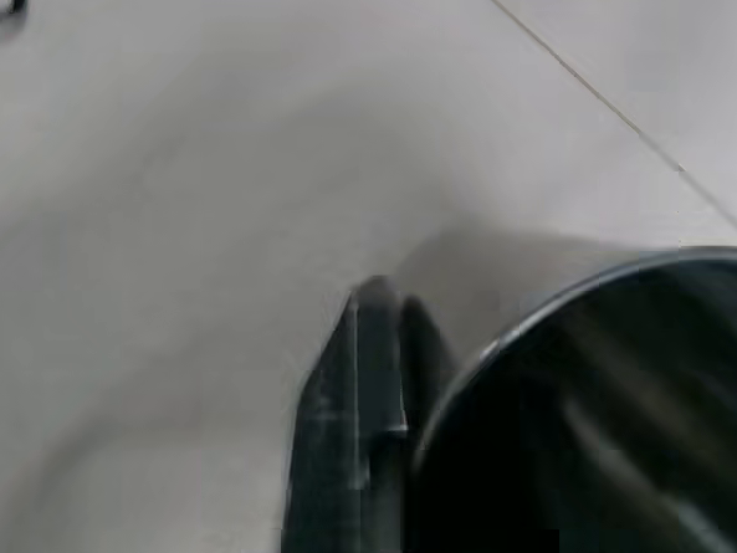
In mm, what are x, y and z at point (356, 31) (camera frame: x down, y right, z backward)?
(-81, -4, -160)

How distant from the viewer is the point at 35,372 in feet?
0.35

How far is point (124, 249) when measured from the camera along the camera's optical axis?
0.397 ft

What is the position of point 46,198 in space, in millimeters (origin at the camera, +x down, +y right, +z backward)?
(-20, -81, -119)

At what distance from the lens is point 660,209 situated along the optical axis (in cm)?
17.4

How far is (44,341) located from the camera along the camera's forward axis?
0.362ft

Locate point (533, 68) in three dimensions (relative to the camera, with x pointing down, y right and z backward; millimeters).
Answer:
(-75, 60, -177)

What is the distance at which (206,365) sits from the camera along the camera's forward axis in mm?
118

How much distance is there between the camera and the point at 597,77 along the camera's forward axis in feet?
0.60

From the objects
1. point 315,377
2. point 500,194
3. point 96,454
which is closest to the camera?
point 315,377

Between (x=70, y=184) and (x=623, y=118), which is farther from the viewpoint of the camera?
(x=623, y=118)

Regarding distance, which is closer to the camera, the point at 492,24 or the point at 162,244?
the point at 162,244

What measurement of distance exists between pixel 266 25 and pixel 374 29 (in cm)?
3.6

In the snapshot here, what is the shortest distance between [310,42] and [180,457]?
12.6 cm

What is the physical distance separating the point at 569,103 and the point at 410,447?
0.519 ft

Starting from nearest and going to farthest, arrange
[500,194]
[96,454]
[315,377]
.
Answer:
[315,377], [96,454], [500,194]

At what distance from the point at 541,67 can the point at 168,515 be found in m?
0.18

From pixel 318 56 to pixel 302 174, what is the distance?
43 millimetres

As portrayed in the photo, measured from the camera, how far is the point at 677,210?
0.577 feet

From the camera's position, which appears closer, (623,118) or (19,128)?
(19,128)

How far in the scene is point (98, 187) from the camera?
4.85 inches

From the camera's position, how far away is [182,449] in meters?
0.11

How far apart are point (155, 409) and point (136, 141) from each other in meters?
0.07
